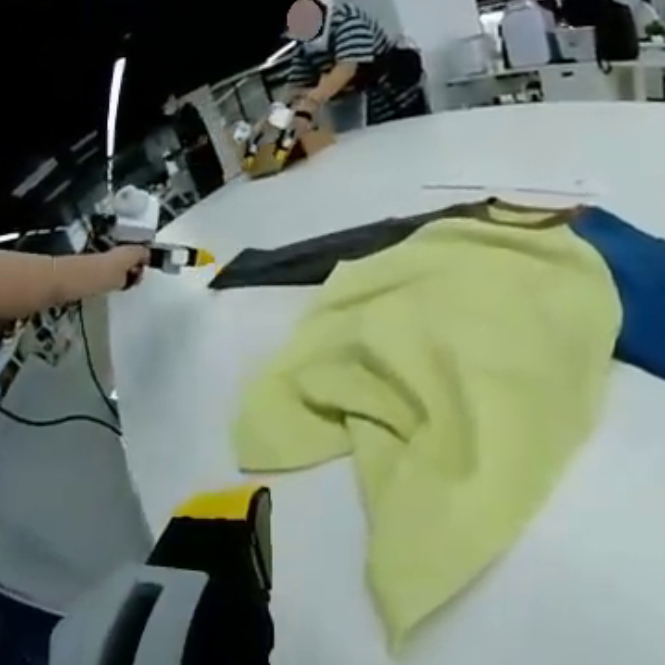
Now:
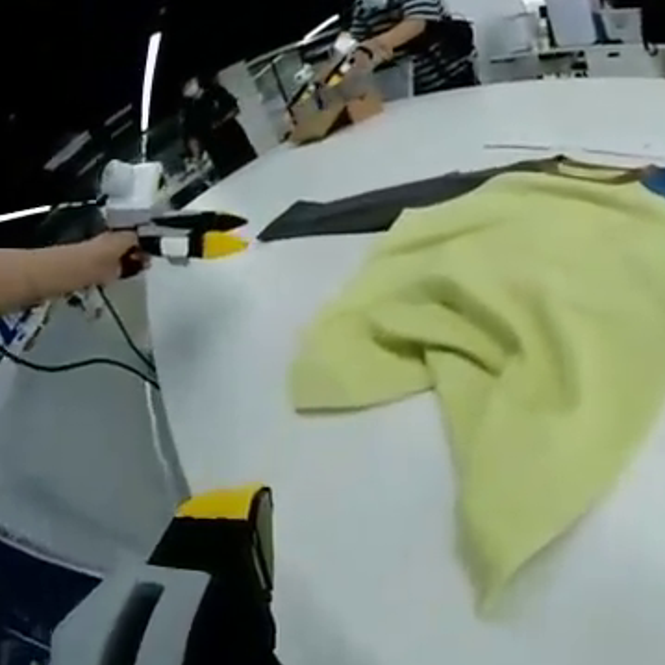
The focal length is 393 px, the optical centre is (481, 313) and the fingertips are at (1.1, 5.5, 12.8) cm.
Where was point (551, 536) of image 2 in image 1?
[446, 596]
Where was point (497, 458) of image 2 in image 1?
[399, 524]
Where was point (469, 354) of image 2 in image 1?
[382, 422]
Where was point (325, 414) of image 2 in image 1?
[262, 473]
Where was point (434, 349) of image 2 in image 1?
[353, 415]
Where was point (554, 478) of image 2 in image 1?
[451, 542]
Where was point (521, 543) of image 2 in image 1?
[419, 601]
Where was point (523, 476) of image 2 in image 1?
[422, 541]
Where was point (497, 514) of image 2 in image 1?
[400, 573]
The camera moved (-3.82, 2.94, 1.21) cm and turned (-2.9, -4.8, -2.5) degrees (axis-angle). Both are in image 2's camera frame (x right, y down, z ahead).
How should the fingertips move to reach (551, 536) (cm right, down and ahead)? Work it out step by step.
Same point in image 1: (446, 596)
Lens distortion: too large to triangulate
Estimated depth: about 13.9 cm
Right of the camera: about 2.8 cm
Down from the camera: about 9.0 cm
Offset = (right, down, depth) - fingertips = (2.8, 9.0, 13.9) - (1.1, 5.5, 12.8) = (1.7, 3.5, 1.1) cm
Would closing now pinch that exact spot? no
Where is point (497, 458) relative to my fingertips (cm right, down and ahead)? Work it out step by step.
Same point in image 1: (399, 524)
Lens distortion: too large to triangulate
Estimated depth: about 17.5 cm
Right of the camera: about 0.7 cm
Down from the camera: about 6.8 cm
Offset = (right, down, depth) - fingertips = (0.7, 6.8, 17.5) - (1.1, 5.5, 12.8) = (-0.4, 1.3, 4.7) cm
Would closing now pinch that exact spot? no
